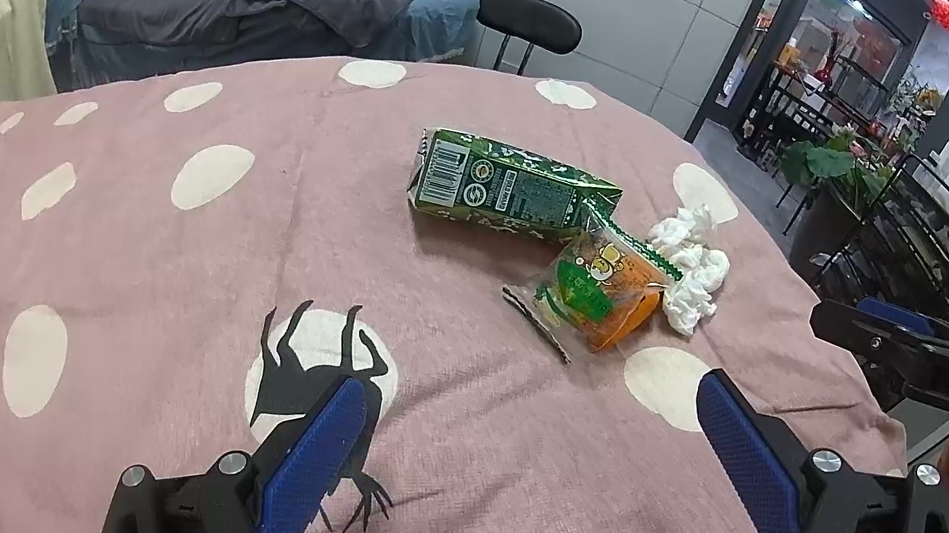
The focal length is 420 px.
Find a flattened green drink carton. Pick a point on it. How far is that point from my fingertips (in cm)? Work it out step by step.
Where the fingertips would meet: at (534, 367), depth: about 13.1 cm
Flattened green drink carton: at (511, 188), depth: about 22.7 cm
Forward = object depth - fingertip depth = 22.7 - 13.1 = 9.6 cm
Right of the fingertips: about -1.3 cm
Down from the fingertips: about -7.4 cm
Total distance = sqrt(forward^2 + right^2 + down^2) = sqrt(9.6^2 + (-1.3)^2 + (-7.4)^2) = 12.2 cm
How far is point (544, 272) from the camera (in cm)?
25.6
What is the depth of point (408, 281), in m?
0.21
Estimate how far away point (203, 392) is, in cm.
13.0
